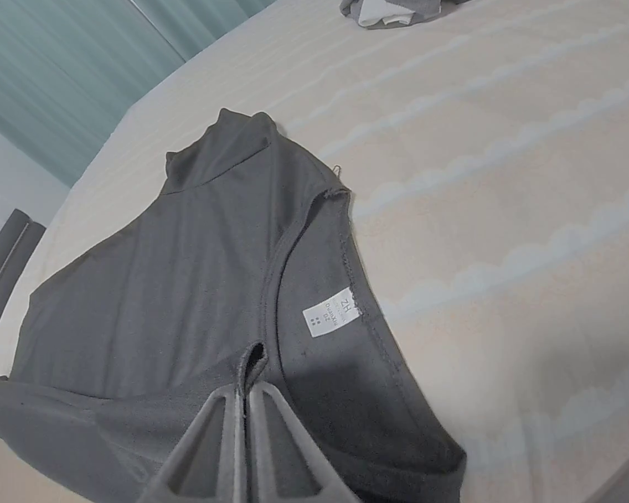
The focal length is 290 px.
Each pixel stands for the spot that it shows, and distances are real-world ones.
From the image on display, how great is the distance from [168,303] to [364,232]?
178 millimetres

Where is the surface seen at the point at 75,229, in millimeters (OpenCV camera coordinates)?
(-565, -49, 528)

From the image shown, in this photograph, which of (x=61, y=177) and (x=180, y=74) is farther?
(x=61, y=177)

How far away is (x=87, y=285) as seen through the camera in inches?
12.74

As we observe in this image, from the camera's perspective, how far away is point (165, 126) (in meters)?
0.59

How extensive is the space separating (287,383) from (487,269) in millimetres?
124

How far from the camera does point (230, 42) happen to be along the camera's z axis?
852mm

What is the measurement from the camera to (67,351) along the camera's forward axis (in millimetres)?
259

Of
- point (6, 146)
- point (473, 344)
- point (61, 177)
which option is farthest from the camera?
point (61, 177)

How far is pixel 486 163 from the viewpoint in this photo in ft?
0.59

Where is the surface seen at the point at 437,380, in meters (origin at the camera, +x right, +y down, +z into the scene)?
(0.061, 0.060, 0.131)

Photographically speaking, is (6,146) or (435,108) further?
(6,146)

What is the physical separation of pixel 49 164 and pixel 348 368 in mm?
2844

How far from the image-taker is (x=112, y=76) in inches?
50.02

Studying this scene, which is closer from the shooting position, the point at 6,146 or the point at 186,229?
the point at 186,229

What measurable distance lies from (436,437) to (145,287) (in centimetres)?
27.8

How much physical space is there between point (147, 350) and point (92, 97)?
203.6cm

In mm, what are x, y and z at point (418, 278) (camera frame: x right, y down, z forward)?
(59, 15, 163)

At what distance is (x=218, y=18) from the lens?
114.1 cm

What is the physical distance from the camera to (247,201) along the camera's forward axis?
264 millimetres

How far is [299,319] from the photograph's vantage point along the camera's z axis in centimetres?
17.8

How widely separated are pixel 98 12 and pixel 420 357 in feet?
6.43

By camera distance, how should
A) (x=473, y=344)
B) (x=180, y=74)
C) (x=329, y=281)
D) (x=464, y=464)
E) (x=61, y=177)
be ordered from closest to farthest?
(x=464, y=464) → (x=473, y=344) → (x=329, y=281) → (x=180, y=74) → (x=61, y=177)
